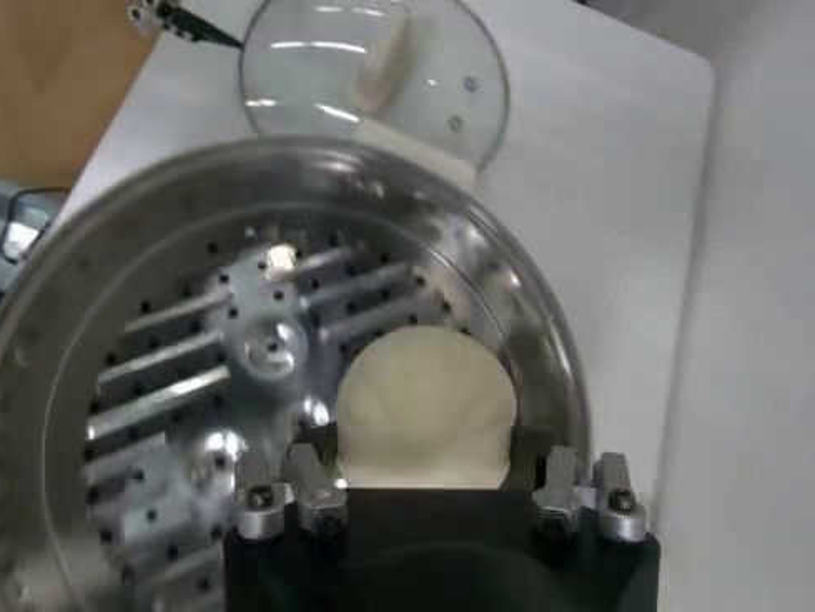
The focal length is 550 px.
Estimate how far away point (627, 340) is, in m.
0.540
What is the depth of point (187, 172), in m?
0.280
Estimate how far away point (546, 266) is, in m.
0.546
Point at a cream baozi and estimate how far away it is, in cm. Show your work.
Position in the image: (423, 403)
Edges: (336, 406), (516, 409)
Size in pixels = sqrt((516 - 336)**2 + (409 - 406)**2) = 180 px
True size ~ 7.4 cm
Distance = focal length * true size / size in pixels = 550 * 7.4 / 180 = 22.6 cm
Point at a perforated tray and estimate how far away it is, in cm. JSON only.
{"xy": [193, 383], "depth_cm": 32.1}
